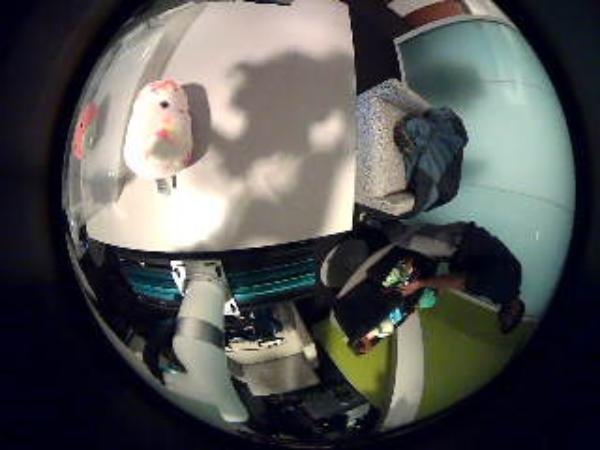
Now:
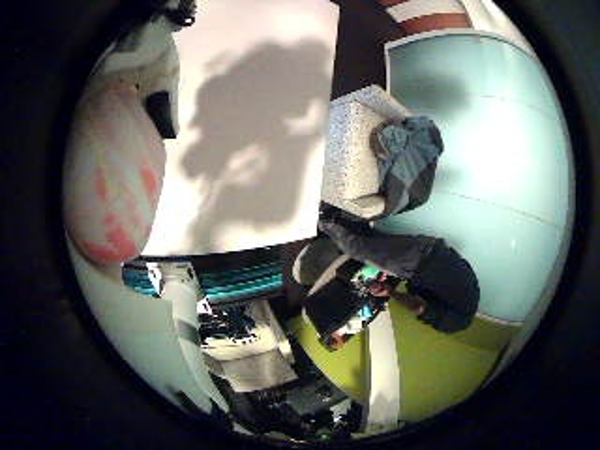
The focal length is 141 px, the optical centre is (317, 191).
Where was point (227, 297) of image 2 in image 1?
[257, 297]
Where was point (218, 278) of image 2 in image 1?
[248, 277]
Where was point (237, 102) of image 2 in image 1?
[265, 103]
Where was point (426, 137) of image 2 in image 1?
[449, 128]
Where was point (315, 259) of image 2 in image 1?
[344, 261]
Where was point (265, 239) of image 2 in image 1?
[301, 234]
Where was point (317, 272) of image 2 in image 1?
[346, 274]
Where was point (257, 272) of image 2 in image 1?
[288, 272]
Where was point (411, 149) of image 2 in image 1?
[436, 141]
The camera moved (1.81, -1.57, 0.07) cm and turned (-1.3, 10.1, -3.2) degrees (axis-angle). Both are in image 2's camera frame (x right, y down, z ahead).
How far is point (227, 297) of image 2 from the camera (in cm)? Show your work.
Same point in image 1: (257, 297)
Lens distortion: too large to triangulate
Estimated depth ≈ 29.4 cm
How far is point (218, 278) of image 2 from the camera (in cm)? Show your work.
Same point in image 1: (248, 277)
Lens distortion: too large to triangulate
Estimated depth ≈ 27.7 cm
